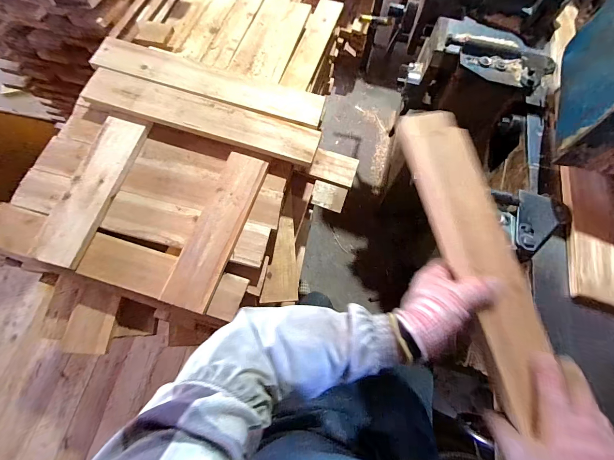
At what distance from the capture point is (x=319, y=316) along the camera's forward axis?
0.372 m

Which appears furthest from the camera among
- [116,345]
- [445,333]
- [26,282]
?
[26,282]

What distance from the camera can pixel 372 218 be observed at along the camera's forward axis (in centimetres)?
146.8

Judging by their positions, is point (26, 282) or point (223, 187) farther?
point (26, 282)

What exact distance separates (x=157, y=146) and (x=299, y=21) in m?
0.709

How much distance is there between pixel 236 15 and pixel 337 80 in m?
1.066

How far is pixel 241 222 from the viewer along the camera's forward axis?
23.08 inches

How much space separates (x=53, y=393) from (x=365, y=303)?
1.125m

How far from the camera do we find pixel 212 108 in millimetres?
629

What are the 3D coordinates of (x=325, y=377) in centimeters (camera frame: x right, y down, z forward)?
(2.1, 17.4, 35.1)

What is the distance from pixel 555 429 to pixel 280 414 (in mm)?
415

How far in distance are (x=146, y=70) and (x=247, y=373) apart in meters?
0.655

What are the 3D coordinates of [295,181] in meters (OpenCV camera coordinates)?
(-0.028, -0.118, 0.731)

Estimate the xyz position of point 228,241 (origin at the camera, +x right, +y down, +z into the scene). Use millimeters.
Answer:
(-148, 22, 568)

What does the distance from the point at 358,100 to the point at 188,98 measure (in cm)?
145.3

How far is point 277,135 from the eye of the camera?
618mm

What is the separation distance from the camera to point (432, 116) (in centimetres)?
44.6

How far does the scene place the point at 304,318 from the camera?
0.368 metres

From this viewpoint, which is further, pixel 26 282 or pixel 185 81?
pixel 26 282

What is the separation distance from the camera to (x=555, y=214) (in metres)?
0.554

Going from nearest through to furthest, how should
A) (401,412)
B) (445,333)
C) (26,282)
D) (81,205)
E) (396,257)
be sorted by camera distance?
(445,333) < (81,205) < (401,412) < (26,282) < (396,257)

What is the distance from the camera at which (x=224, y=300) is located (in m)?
0.543

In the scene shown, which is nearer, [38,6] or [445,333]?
[445,333]
